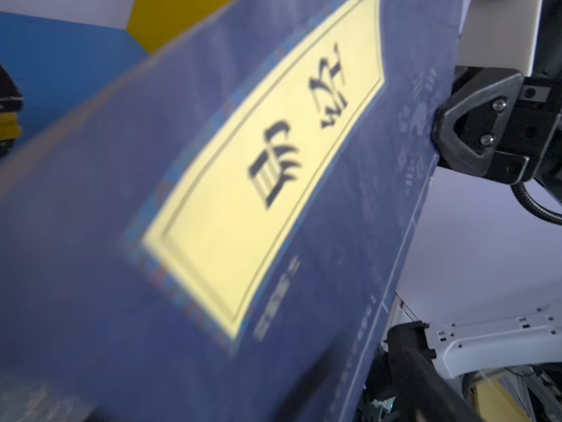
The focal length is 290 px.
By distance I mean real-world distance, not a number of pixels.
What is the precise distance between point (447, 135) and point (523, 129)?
3.24 inches

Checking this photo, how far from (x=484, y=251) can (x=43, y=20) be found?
0.892m

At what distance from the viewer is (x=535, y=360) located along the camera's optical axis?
388 mm

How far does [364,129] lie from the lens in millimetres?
93

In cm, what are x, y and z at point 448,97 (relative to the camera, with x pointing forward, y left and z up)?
(16.1, -9.3, 5.9)

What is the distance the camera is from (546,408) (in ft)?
3.338

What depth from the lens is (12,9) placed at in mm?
432

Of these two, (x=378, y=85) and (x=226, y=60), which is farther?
(x=378, y=85)

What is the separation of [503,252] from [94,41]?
86.6 cm

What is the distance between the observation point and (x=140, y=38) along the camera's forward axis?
0.467 meters

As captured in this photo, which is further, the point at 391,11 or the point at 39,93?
the point at 39,93

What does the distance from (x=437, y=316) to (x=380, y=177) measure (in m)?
0.808

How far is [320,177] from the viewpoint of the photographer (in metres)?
0.079

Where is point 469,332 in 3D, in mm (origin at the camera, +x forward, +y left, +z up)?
(425, -276, -165)

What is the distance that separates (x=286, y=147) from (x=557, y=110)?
22.1 cm

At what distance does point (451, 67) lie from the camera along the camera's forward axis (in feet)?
0.488

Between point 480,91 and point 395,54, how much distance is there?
0.341ft

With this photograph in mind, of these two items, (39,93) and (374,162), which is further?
(39,93)

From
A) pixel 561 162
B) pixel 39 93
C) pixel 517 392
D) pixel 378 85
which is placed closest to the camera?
pixel 378 85

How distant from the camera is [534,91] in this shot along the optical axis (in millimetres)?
191

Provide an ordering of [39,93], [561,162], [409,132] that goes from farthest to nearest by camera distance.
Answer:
[39,93]
[561,162]
[409,132]

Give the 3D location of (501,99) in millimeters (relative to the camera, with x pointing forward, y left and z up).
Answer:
(181, -139, 66)

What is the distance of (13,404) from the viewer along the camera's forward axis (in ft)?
0.851
